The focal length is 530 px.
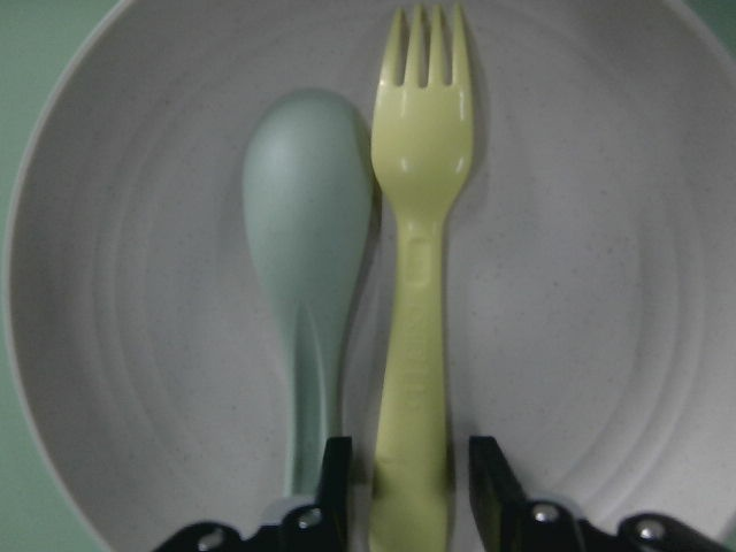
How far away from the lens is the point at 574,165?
0.455 ft

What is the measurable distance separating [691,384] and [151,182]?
0.503 feet

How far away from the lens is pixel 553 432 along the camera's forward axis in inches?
5.79

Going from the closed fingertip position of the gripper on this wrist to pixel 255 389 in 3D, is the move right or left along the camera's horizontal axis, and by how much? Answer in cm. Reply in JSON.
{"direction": "left", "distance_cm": 4.5}

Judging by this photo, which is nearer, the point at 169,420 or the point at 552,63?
the point at 552,63

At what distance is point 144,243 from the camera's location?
15.3cm

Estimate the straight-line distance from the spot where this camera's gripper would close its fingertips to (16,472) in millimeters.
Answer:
131

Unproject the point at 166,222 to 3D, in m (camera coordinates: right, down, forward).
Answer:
(-0.058, -0.016, 0.152)

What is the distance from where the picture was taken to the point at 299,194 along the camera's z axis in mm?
136

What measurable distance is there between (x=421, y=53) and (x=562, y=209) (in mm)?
55

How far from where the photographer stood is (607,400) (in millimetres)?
144

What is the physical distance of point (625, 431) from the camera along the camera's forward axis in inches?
5.63

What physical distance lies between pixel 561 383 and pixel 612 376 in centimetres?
1.3

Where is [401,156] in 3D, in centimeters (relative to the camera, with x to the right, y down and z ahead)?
(0.8, -3.0, 13.4)

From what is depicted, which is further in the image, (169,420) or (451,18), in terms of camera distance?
(169,420)

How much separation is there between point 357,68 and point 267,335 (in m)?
0.078

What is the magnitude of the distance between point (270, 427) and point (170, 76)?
0.101m

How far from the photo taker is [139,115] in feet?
0.468

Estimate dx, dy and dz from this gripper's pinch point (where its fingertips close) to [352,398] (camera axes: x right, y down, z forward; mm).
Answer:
(-17, -23, -8)

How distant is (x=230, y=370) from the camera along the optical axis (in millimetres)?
157

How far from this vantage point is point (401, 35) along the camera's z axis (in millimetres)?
137

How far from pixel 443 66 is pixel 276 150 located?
0.156ft

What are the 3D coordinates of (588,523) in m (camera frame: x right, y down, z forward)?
(0.046, 0.051, 0.111)
